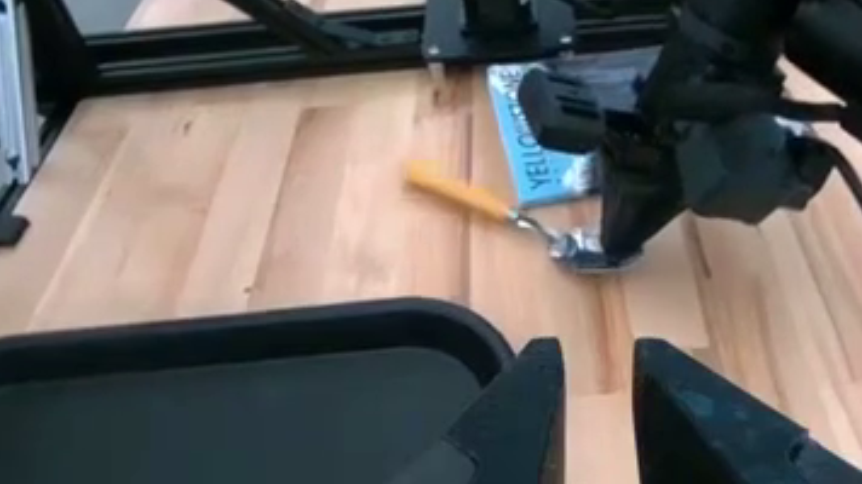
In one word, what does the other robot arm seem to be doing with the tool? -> grasping
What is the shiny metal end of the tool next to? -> the tip of a black robot gripper
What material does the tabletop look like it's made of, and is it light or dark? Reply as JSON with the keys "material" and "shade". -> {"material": "wood", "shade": "light"}
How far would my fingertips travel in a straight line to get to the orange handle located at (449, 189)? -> Around 44.1 cm, I'd say.
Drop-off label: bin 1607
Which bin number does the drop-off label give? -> bin 1607
